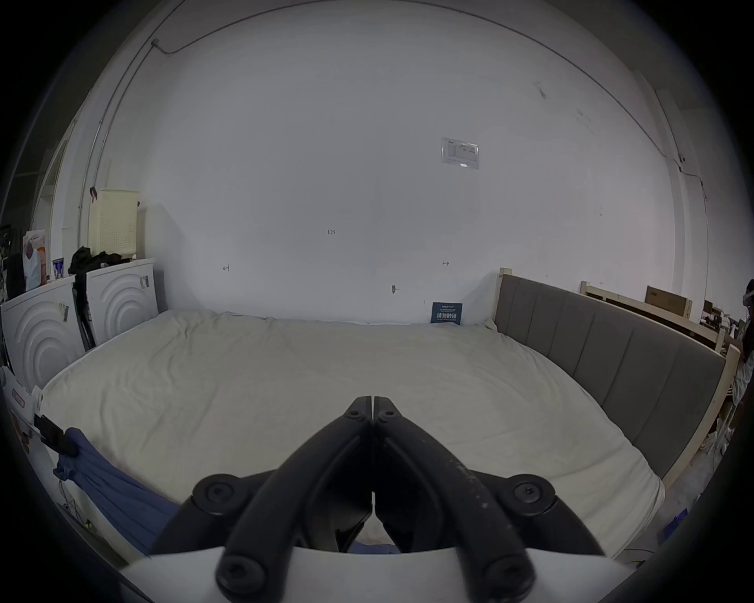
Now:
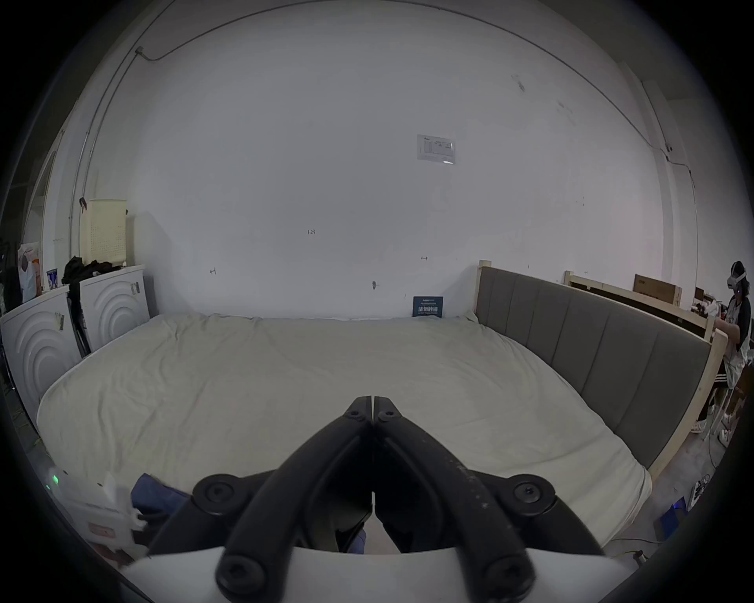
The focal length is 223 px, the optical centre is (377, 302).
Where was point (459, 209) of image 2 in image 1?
[481, 215]
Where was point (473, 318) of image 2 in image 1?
[491, 326]
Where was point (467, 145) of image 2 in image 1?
[490, 151]
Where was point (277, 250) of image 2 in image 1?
[294, 249]
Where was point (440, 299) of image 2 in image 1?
[459, 306]
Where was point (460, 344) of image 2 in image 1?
[481, 353]
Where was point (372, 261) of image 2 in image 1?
[392, 264]
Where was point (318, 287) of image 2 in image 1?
[335, 290]
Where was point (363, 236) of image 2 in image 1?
[384, 238]
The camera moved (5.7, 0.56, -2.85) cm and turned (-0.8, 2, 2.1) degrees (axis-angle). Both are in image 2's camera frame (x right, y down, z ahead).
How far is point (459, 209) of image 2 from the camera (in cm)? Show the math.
Match in image 1: (481, 215)
Lens distortion: too large to triangulate
Depth by eye ≈ 114.2 cm
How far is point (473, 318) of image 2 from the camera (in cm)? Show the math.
Match in image 1: (491, 326)
Lens distortion: too large to triangulate
Depth by eye ≈ 114.7 cm
